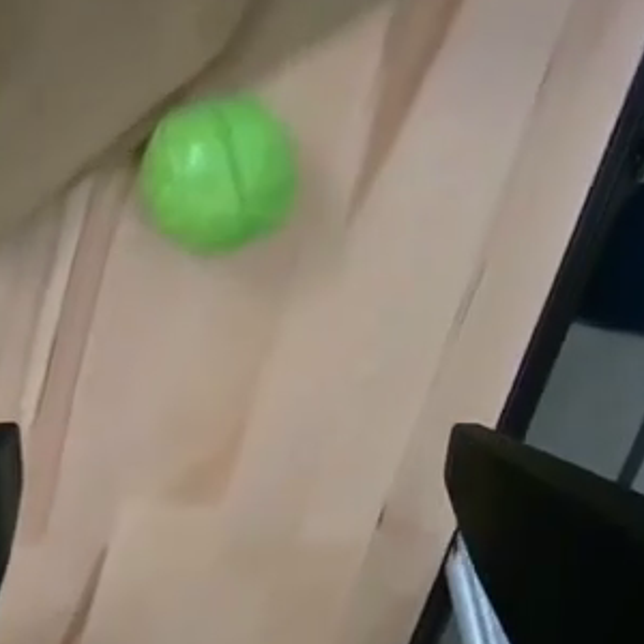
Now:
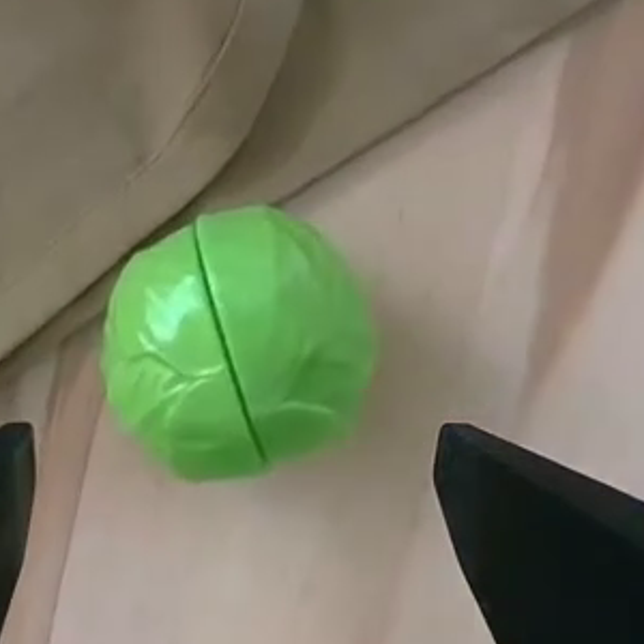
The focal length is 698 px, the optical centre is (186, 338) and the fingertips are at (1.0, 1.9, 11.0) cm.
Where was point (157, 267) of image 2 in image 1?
[188, 132]
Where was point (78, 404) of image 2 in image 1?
[104, 213]
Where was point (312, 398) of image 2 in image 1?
[269, 210]
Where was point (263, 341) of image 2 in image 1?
[253, 178]
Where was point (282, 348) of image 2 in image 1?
[262, 182]
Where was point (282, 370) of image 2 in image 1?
[261, 194]
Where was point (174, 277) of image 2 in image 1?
[204, 139]
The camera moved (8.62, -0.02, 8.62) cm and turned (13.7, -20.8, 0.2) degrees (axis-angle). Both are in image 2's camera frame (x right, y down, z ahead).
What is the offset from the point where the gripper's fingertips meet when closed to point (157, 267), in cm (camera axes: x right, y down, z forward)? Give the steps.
Same point in image 1: (188, 132)
Lens distortion: small
Corrected for the turn = (188, 132) rotated by (-13.7, 20.8, -0.2) degrees = (448, 298)
Parallax in x = 448 - 157 = 291 px
Pixels from centre = 448 - 186 = 262 px
Depth = (focal length * move right - pixels from centre * move ahead) / parallax = (698 * 8.62 - 262 * 8.62) / 291 = (6016.76 - 2258.44) / 291 = 3758.32 / 291 = 12.9 cm
Right of the camera = (x - centre x) * depth / focal length = (157 - 186) * 12.9 / 698 = -0.5 cm
Down from the camera = (y - centre y) * depth / focal length = (267 - 338) * 12.9 / 698 = -1.3 cm
Offset = (right, down, depth) - fingertips = (-0.5, -1.3, 12.9) - (1.0, 1.9, 11.0) = (-1.5, -3.2, 1.9) cm
If I closed now, would that point be between the fingertips? no
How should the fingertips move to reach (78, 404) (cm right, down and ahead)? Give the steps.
Same point in image 1: (104, 213)
Lens distortion: small
Corrected for the turn = (104, 213) rotated by (-13.7, 20.8, -0.2) degrees = (362, 382)
Parallax in x = 362 - 78 = 284 px
Pixels from centre = 362 - 186 = 176 px
Depth = (focal length * move right - pixels from centre * move ahead) / parallax = (698 * 8.62 - 176 * 8.62) / 284 = (6016.76 - 1517.12) / 284 = 4499.64 / 284 = 15.8 cm
Right of the camera = (x - centre x) * depth / focal length = (78 - 186) * 15.8 / 698 = -2.4 cm
Down from the camera = (y - centre y) * depth / focal length = (404 - 338) * 15.8 / 698 = 1.5 cm
Offset = (right, down, depth) - fingertips = (-2.4, 1.5, 15.8) - (1.0, 1.9, 11.0) = (-3.4, -0.4, 4.8) cm
If I closed now, would that point be between the fingertips? no
